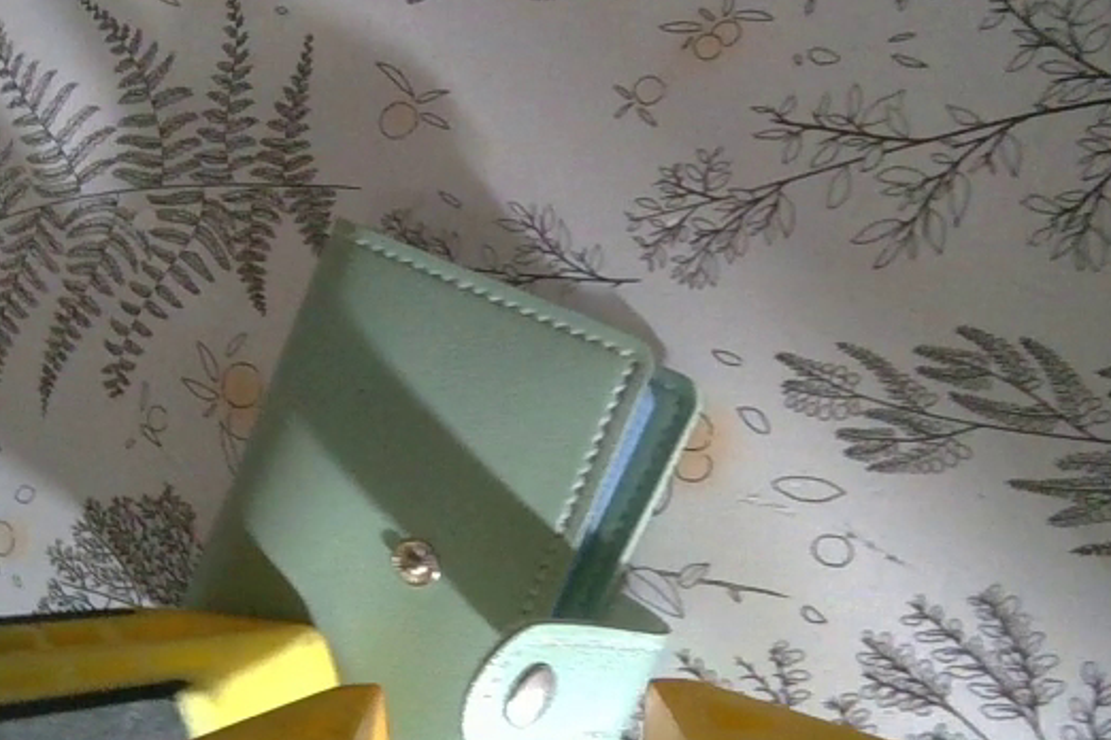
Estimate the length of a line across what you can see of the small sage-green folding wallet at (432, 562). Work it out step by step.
True size ≈ 8.8 cm
Opposite edges: (235, 484), (658, 652)
Apparent size = √((658 − 235)² + (652 − 484)²) = 455 px
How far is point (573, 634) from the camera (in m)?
0.126
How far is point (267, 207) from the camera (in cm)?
18.3
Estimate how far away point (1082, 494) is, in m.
0.131
